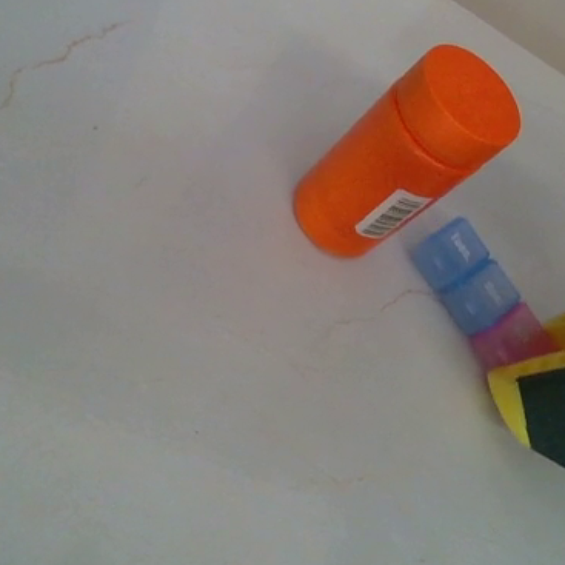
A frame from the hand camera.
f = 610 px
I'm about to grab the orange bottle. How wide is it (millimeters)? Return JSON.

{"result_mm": 48}

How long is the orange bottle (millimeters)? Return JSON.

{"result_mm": 115}

